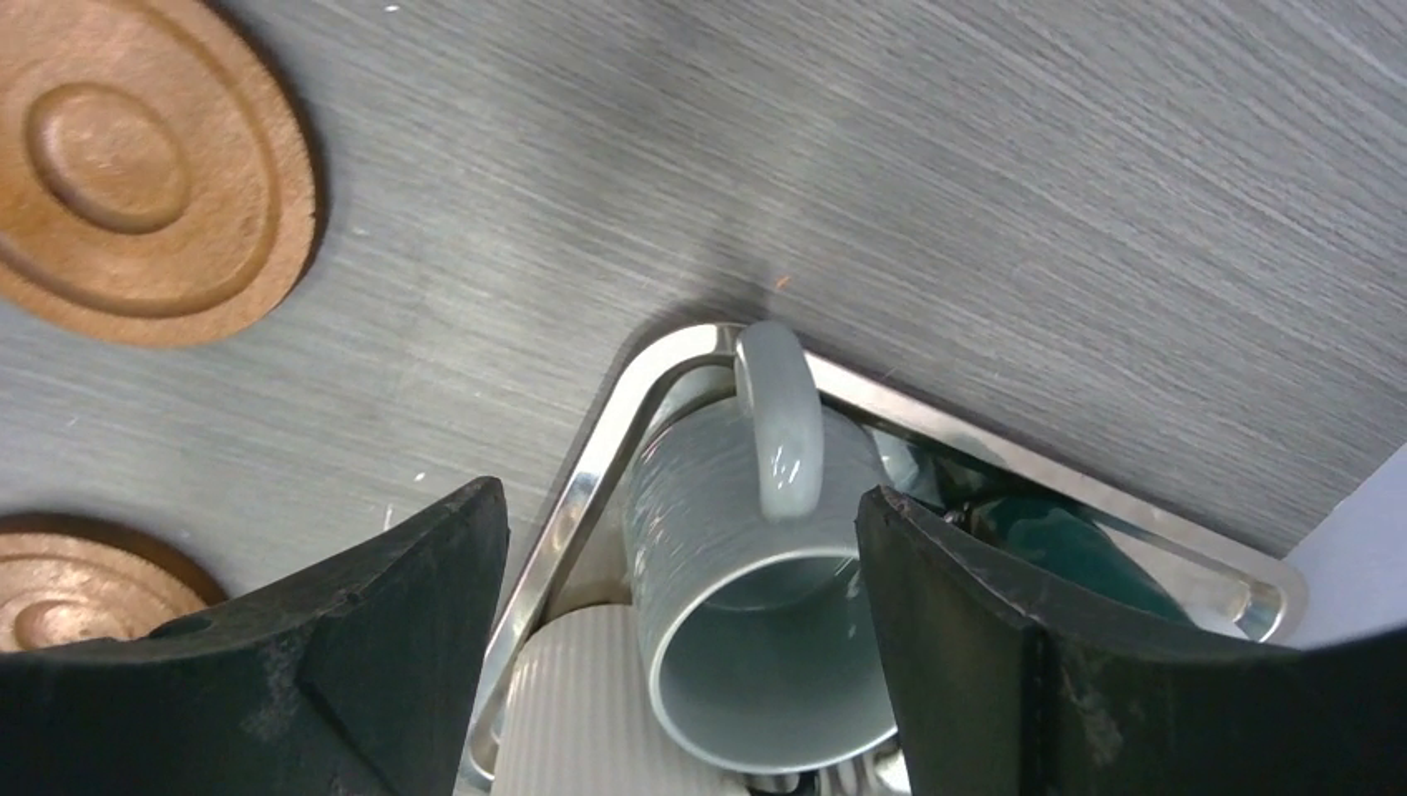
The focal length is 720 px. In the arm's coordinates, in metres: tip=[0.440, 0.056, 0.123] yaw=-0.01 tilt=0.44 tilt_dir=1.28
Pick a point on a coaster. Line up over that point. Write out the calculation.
Coaster: at (158, 194)
Spot straight below the gripper: (644, 324)
Error right in the picture ≈ -0.138 m
Error up in the picture ≈ 0.048 m
Picture right, in the arm's axes = (cos(yaw), sin(yaw)) = (cos(-0.01), sin(-0.01)) = (1.000, -0.010)
Picture up, in the arm's axes = (-sin(yaw), cos(yaw)) = (0.010, 1.000)
Move = error right × picture right + error up × picture up = -0.138 × (1.000, -0.010) + 0.048 × (0.010, 1.000) = (-0.138, 0.049) m
New position = tip + move = (0.440, 0.056) + (-0.138, 0.049) = (0.302, 0.105) m
Distance to move = √((-0.138)² + 0.049²) = 0.146 m
Already lined up (within 0.02 m)? 0.146 ≥ 0.02, so no
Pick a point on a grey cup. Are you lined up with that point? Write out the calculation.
Grey cup: at (774, 587)
Spot straight below the gripper: (644, 324)
Error right in the picture ≈ 0.048 m
Error up in the picture ≈ -0.114 m
Picture right, in the arm's axes = (cos(yaw), sin(yaw)) = (cos(-0.01), sin(-0.01)) = (1.000, -0.010)
Picture up, in the arm's axes = (-sin(yaw), cos(yaw)) = (0.010, 1.000)
Move = error right × picture right + error up × picture up = 0.048 × (1.000, -0.010) + (-0.114) × (0.010, 1.000) = (0.047, -0.114) m
New position = tip + move = (0.440, 0.056) + (0.047, -0.114) = (0.487, -0.058) m
Distance to move = √(0.047² + (-0.114)²) = 0.123 m
Lined up (within 0.02 m)? 0.123 ≥ 0.02, so no
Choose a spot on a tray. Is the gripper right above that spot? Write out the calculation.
Tray: at (1238, 589)
Spot straight below the gripper: (644, 324)
Error right in the picture ≈ 0.277 m
Error up in the picture ≈ -0.145 m
Picture right, in the arm's axes = (cos(yaw), sin(yaw)) = (cos(-0.01), sin(-0.01)) = (1.000, -0.010)
Picture up, in the arm's axes = (-sin(yaw), cos(yaw)) = (0.010, 1.000)
Move = error right × picture right + error up × picture up = 0.277 × (1.000, -0.010) + (-0.145) × (0.010, 1.000) = (0.276, -0.148) m
New position = tip + move = (0.440, 0.056) + (0.276, -0.148) = (0.716, -0.092) m
Distance to move = √(0.276² + (-0.148)²) = 0.313 m
Lined up (within 0.02 m)? 0.313 ≥ 0.02, so no
